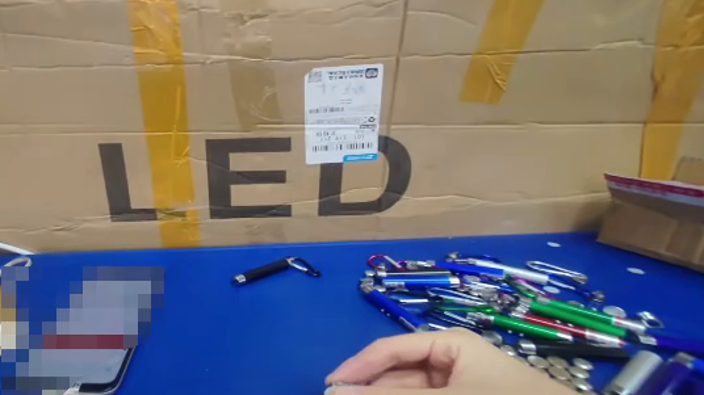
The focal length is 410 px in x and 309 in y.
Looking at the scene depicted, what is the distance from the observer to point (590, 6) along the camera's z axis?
0.447 metres

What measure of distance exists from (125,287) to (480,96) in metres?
0.426

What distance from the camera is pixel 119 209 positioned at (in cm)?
40.8

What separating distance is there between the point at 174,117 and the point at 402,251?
30.2 centimetres

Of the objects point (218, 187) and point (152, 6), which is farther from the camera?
point (218, 187)

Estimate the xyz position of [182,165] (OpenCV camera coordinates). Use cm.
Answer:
(-17.5, -4.4, 40.6)

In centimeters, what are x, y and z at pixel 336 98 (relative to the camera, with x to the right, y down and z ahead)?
(-1.6, -13.0, 41.8)

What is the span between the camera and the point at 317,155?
445mm

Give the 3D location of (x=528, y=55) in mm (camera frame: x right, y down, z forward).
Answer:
(160, -182, 458)

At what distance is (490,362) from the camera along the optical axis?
0.787 feet

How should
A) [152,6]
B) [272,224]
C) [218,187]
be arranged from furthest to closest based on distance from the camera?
[272,224]
[218,187]
[152,6]

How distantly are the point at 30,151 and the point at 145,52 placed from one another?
182 mm

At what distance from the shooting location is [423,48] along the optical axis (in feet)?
1.366

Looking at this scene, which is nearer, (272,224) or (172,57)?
(172,57)

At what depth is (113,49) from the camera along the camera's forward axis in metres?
0.320

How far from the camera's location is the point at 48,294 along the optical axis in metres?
0.319

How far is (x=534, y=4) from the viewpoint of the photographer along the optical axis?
1.402 ft

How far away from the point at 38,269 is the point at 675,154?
706 mm

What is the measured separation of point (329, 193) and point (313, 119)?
113 millimetres

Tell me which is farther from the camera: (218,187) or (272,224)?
(272,224)

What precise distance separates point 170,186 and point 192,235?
0.082 metres

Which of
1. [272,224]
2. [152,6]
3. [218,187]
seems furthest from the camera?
[272,224]

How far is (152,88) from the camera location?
1.157 feet
